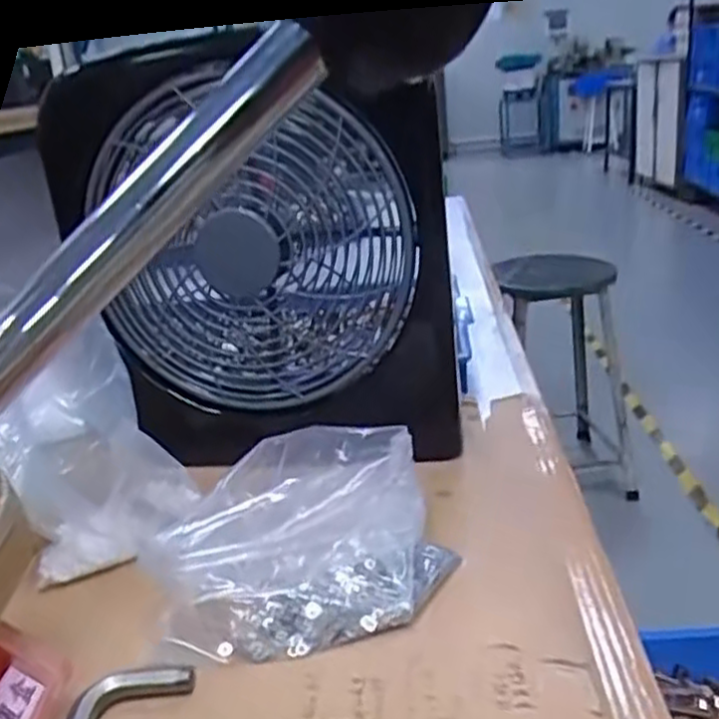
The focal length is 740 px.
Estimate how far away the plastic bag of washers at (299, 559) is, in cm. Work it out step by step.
Endpoints: (166, 641), (453, 551)
Physical size ≈ 18.4 cm
Apparent size = √((453 − 166)² + (641 − 551)²) = 301 px
Distance = focal length × physical size ÷ apparent size = 740 × 18.4 ÷ 301 = 45.2 cm
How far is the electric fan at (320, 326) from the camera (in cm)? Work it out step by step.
Endpoints: (230, 27), (230, 464)
Physical size ≈ 34.2 cm
Apparent size = 464 − 27 = 437 px
Distance = focal length × physical size ÷ apparent size = 740 × 34.2 ÷ 437 = 57.9 cm
